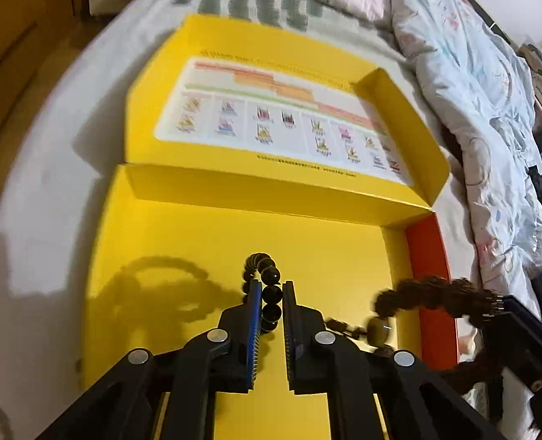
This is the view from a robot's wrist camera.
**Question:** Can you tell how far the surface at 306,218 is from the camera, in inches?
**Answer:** 10.6in from the camera.

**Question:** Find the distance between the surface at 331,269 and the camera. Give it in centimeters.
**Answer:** I'd estimate 25.2cm.

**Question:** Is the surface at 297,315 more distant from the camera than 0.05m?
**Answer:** yes

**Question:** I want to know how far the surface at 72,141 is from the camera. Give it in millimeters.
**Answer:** Roughly 215mm from the viewpoint.

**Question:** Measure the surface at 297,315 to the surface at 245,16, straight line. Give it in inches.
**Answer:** They're about 21.2in apart.

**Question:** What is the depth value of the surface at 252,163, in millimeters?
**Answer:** Maybe 216mm.

